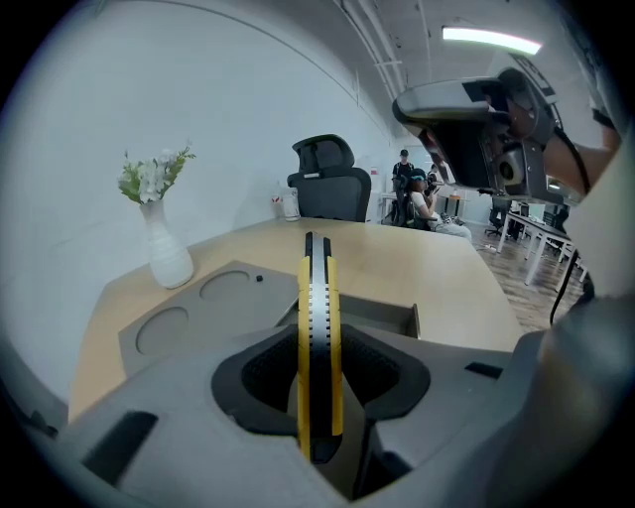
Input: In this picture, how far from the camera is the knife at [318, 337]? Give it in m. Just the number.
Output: 0.092
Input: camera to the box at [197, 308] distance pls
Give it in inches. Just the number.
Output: 6.3
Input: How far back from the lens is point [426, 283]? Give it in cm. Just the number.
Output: 23.3
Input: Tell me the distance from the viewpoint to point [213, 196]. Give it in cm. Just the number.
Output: 60.5
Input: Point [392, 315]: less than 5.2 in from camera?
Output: No
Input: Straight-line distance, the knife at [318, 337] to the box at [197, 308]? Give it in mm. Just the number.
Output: 172
